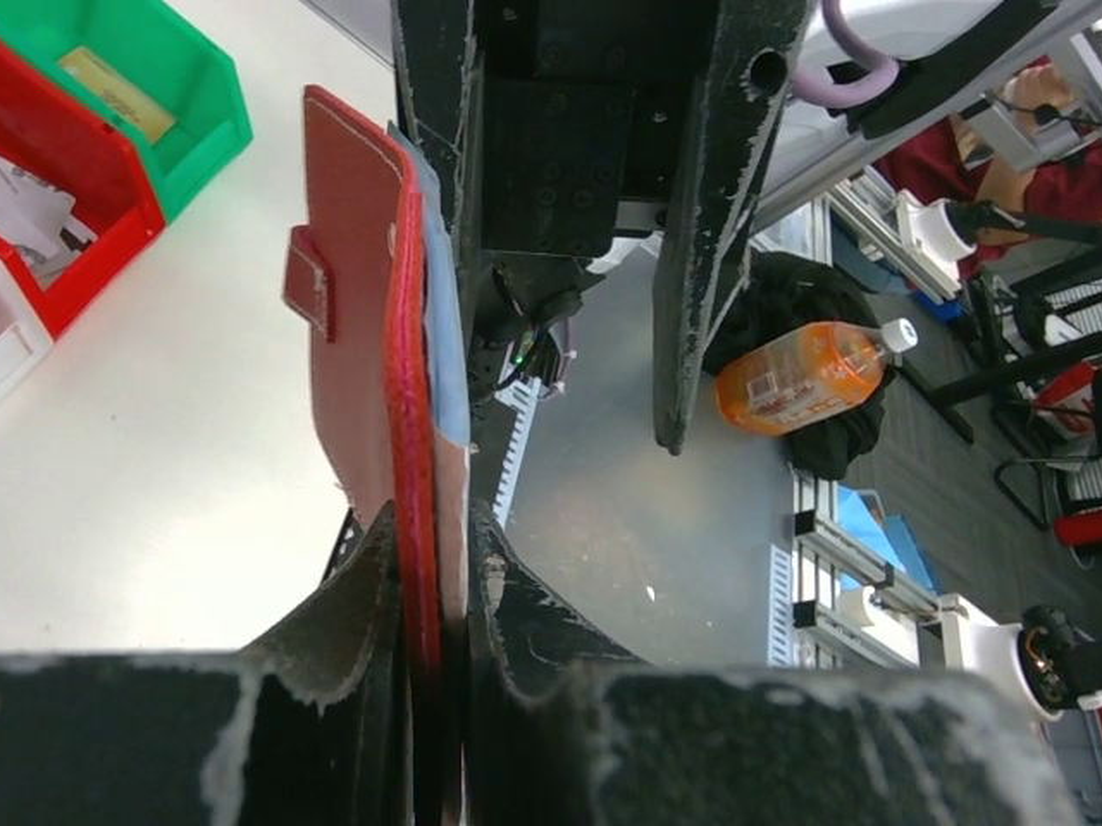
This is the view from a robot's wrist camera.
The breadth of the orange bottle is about 0.10m.
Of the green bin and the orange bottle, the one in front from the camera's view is the green bin.
